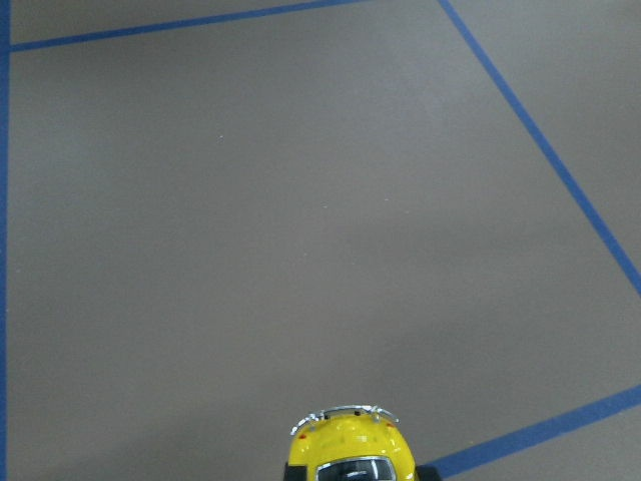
[request] Does the gap between the lens and the spot at pixel (x=98, y=60) exceed 32 centimetres?
[reply] yes
[request] Can you tell how far the spot at pixel (x=245, y=269) is from the camera? I need it in centimetres.
[reply] It's roughly 35.3 centimetres from the lens.
[request] Find the distance between the spot at pixel (x=469, y=286) and the camera. I need it in centimetres.
[reply] Estimated at 34.8 centimetres.
[request] If I'm looking through this camera, how far away is the spot at pixel (x=407, y=33)? I need it in centimetres.
[reply] That's 47.6 centimetres.
[request] How far off is the spot at pixel (x=199, y=371) from whoever took this picture? I need it in centimetres.
[reply] Somewhere near 31.6 centimetres.
[request] Which one is farther, camera-wise: the spot at pixel (x=311, y=81) or the spot at pixel (x=113, y=294)?
[reply] The spot at pixel (x=311, y=81) is deeper.
